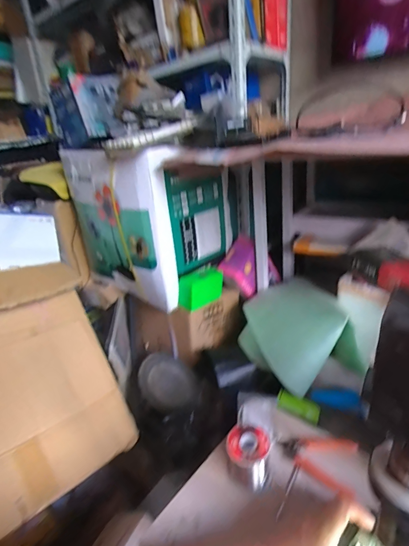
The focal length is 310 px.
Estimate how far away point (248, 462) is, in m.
0.44
